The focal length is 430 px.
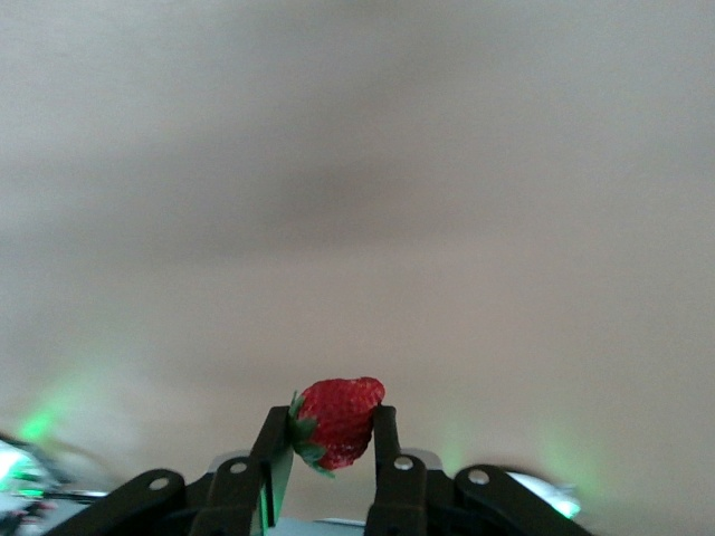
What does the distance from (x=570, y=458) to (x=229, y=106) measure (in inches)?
22.34

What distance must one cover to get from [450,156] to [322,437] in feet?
0.88

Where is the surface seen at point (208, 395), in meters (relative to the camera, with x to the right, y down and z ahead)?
(-0.228, 0.189, 0.645)

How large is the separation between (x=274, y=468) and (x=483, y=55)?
29.2 centimetres

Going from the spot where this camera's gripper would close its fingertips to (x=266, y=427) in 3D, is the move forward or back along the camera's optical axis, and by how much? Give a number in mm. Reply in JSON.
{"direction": "back", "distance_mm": 22}

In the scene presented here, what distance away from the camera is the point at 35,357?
0.69 metres

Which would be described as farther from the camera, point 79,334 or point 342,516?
point 342,516

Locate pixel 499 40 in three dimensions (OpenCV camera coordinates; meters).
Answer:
(0.095, -0.156, 0.292)

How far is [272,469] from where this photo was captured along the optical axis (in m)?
0.12

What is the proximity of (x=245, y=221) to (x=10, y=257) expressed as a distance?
0.35m

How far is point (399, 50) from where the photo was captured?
30.9cm

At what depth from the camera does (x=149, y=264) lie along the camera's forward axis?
499 millimetres

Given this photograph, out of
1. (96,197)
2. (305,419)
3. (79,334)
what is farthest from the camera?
(79,334)

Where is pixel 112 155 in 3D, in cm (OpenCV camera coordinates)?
(-24.1, -11.1, 41.7)

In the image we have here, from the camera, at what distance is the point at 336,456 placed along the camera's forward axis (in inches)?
5.67

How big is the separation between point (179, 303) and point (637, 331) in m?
0.50

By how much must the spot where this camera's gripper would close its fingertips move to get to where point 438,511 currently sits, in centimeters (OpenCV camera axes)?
(3.0, 0.0, -5.9)

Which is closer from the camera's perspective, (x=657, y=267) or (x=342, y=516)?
(x=657, y=267)

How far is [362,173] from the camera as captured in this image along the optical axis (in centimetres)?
37.4

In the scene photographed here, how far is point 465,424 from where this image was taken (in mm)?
556

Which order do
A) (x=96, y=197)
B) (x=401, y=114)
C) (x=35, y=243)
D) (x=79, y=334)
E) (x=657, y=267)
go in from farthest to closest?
(x=79, y=334) > (x=35, y=243) > (x=96, y=197) > (x=657, y=267) > (x=401, y=114)

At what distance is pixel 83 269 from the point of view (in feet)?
1.73

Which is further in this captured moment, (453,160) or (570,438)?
(570,438)

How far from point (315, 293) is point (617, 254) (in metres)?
0.29

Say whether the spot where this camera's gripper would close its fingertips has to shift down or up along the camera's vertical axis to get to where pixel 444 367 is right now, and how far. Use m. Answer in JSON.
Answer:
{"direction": "down", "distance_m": 0.054}

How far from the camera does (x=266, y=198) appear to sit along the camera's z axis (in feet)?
1.34

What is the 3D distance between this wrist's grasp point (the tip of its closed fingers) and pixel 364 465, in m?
0.58
